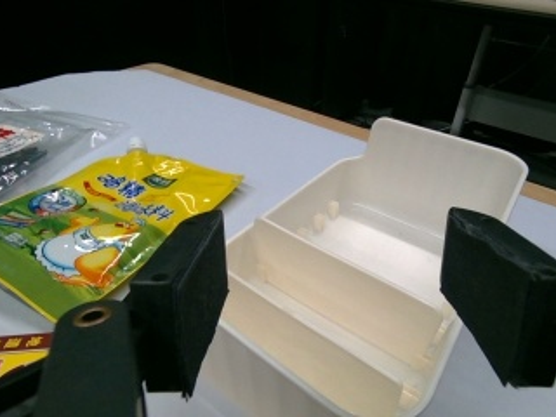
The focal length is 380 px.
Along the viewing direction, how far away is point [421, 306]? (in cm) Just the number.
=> 19.3
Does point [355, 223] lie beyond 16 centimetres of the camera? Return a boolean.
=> true
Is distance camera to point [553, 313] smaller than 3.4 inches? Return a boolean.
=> true
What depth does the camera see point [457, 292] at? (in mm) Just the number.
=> 90
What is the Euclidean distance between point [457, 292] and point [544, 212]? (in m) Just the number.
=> 0.358
